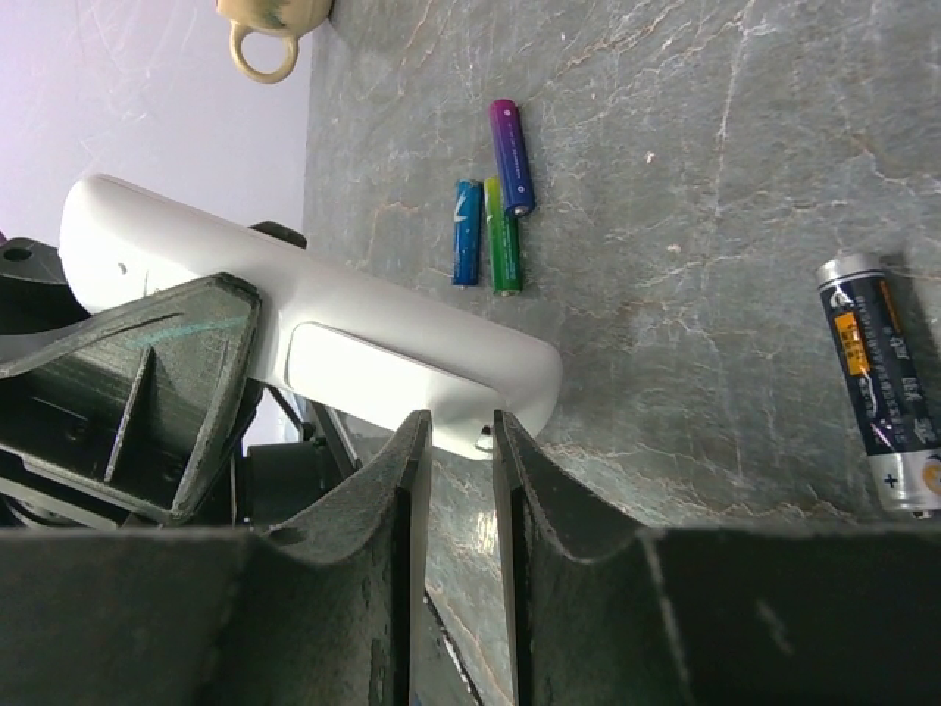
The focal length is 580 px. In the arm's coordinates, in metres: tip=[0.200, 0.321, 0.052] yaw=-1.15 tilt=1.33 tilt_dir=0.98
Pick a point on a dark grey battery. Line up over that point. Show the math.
Dark grey battery: pixel (887, 393)
Where the gripper would land: (468, 423)
Gap right in the picture ~ 0.084 m
Gap up in the picture ~ 0.006 m
Picture right, in the arm's axes = (cos(yaw), sin(yaw)) = (cos(-1.15), sin(-1.15)) = (0.408, -0.913)
Picture up, in the arm's axes = (-sin(yaw), cos(yaw)) = (0.913, 0.408)
Move = gap right * picture right + gap up * picture up = 0.084 * (0.408, -0.913) + 0.006 * (0.913, 0.408) = (0.040, -0.074) m
Goal = tip + move = (0.200, 0.321) + (0.040, -0.074) = (0.240, 0.247) m
Length of the move = sqrt(0.040**2 + (-0.074)**2) = 0.084 m
Lined up to begin with (within 0.02 m)? 0.084 >= 0.02, so no
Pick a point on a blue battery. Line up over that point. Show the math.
Blue battery: pixel (468, 190)
Where the gripper would land: (468, 423)
Gap right in the picture ~ -0.063 m
Gap up in the picture ~ 0.090 m
Picture right, in the arm's axes = (cos(yaw), sin(yaw)) = (cos(-1.15), sin(-1.15)) = (0.408, -0.913)
Picture up, in the arm's axes = (-sin(yaw), cos(yaw)) = (0.913, 0.408)
Move = gap right * picture right + gap up * picture up = -0.063 * (0.408, -0.913) + 0.090 * (0.913, 0.408) = (0.056, 0.094) m
Goal = tip + move = (0.200, 0.321) + (0.056, 0.094) = (0.256, 0.415) m
Length of the move = sqrt(0.056**2 + 0.094**2) = 0.109 m
Lined up to begin with (within 0.02 m)? 0.109 >= 0.02, so no
